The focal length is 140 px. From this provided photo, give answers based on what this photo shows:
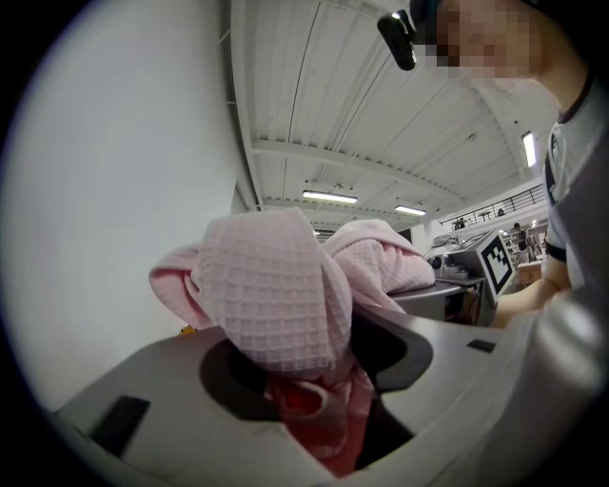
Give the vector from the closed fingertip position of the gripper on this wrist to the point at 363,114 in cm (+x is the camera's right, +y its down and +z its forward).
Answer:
(60.7, -151.5, 113.6)

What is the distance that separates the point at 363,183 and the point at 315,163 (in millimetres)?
1103

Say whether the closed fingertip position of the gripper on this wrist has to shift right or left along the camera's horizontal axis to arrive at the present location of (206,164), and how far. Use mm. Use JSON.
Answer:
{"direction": "left", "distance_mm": 877}

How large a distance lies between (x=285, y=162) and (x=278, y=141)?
1.476ft

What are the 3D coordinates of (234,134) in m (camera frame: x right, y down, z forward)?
(-0.879, -1.267, 1.324)

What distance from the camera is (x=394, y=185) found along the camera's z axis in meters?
2.622

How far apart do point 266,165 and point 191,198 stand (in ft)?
5.289

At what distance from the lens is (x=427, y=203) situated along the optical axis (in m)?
3.165

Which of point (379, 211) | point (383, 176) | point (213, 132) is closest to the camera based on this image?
point (213, 132)

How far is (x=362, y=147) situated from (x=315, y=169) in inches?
33.60

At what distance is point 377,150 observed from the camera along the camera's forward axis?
178.8cm

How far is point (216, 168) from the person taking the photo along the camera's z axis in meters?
1.148

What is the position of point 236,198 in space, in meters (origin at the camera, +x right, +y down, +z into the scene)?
(-1.321, -0.801, 2.352)

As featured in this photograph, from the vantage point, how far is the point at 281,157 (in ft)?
6.566

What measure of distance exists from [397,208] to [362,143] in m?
2.072

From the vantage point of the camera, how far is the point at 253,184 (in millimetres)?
2594

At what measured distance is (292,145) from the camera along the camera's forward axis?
5.618ft

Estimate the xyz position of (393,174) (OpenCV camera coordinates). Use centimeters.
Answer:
(139.9, -114.4, 206.7)

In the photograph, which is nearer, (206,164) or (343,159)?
(206,164)

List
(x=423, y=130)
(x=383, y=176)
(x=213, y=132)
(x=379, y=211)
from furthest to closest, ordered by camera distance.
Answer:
(x=379, y=211)
(x=383, y=176)
(x=423, y=130)
(x=213, y=132)

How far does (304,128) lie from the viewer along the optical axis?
1499 mm

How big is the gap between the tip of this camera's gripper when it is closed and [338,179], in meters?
2.817

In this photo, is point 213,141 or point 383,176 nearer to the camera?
point 213,141

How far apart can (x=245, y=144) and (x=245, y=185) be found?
84.4cm

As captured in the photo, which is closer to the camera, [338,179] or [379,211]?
[338,179]

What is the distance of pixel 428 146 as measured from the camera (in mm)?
1485
